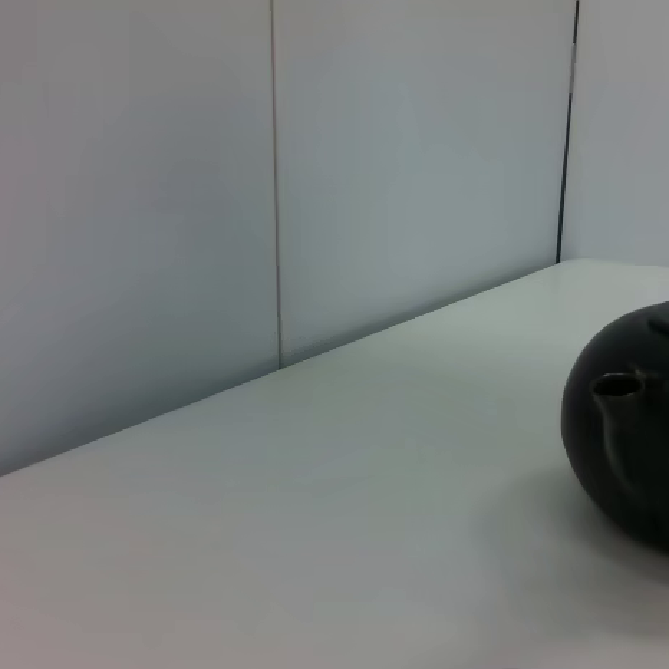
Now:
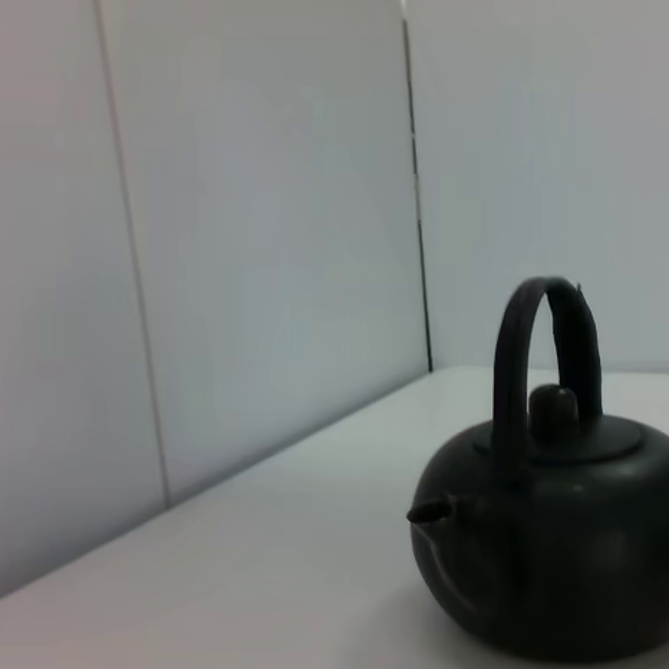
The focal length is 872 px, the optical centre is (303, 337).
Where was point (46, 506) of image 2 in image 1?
[166, 347]
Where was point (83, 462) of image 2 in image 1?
[204, 309]
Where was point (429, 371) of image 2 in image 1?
[557, 261]
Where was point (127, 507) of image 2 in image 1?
[242, 360]
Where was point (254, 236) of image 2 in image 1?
[397, 90]
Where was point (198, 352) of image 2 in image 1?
[327, 210]
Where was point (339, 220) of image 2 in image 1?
[487, 84]
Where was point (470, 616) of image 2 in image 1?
[626, 506]
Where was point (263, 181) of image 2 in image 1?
[413, 30]
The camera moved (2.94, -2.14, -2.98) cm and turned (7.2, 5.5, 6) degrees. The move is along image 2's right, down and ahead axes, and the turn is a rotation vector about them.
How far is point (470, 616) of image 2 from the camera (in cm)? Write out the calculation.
In image 1: (626, 506)
Lens distortion: small
Without the rotation = (626, 506) rotated by (-7.2, -5.5, -6) degrees = (563, 585)
Parallax in x = 563 - 470 = 93 px
Pixels from centre = 563 - 303 = 260 px
Depth = (focal length · move right - pixels from centre · move ahead) / parallax = (872 · 2.94 - 260 · (-2.98)) / 93 = (2563.68 - (-774.8)) / 93 = 3338.48 / 93 = 35.9 cm
